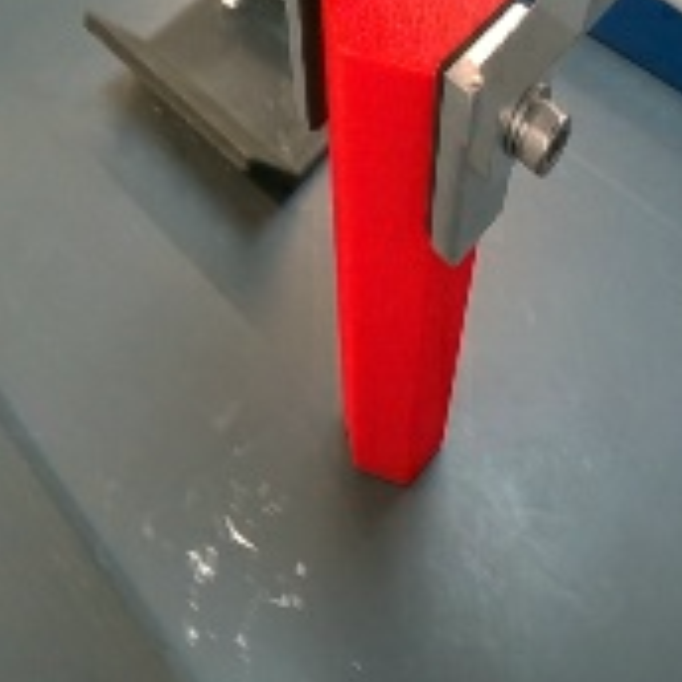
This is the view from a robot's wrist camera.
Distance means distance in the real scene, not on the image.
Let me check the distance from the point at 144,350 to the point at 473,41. 19.5 cm
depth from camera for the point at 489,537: 23.2 cm
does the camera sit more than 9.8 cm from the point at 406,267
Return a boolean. true
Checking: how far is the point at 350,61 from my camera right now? 11.8 cm
